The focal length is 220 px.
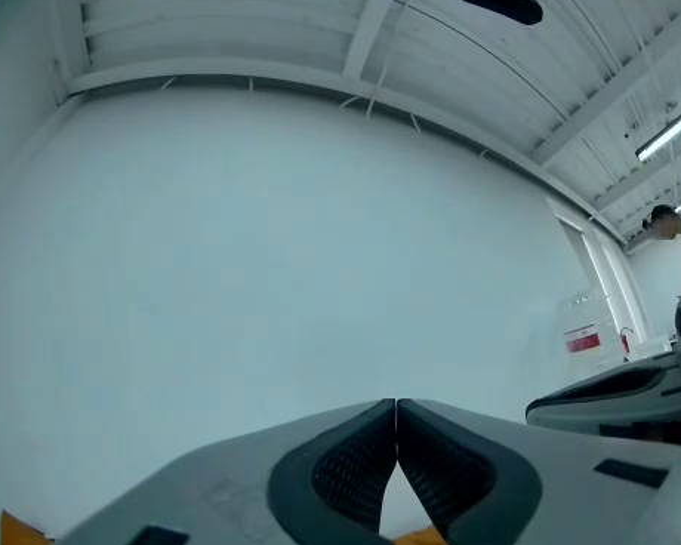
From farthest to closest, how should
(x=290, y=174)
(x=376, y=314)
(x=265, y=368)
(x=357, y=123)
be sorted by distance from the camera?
(x=357, y=123), (x=290, y=174), (x=376, y=314), (x=265, y=368)

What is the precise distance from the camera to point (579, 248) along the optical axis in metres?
1.74

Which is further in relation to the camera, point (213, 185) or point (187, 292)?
point (213, 185)

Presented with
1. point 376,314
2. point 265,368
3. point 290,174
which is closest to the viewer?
point 265,368

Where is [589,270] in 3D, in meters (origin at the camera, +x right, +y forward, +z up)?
(2.802, 1.580, 0.096)

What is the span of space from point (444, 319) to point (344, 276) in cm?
36.7

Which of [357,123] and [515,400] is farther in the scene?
[357,123]

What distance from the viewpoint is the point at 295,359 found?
536mm

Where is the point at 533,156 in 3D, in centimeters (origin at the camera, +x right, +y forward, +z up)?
(164.7, 141.8, 110.6)

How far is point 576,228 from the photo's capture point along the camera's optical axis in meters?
1.86

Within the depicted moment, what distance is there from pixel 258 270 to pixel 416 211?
65.7 centimetres

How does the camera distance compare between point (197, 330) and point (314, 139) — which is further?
point (314, 139)

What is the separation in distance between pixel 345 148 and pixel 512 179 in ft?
4.71

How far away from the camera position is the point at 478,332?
2.243 ft

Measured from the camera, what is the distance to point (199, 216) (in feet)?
2.17

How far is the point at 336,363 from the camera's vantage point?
55.0 cm

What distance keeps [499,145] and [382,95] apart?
3.103 feet

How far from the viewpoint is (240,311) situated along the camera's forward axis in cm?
56.2

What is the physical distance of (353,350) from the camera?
0.57 meters

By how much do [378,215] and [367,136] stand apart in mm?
547

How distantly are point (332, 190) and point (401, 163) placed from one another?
0.45 m

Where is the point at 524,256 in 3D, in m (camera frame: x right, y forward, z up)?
(1.007, 0.975, 0.107)

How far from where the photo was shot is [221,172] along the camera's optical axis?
0.76 m
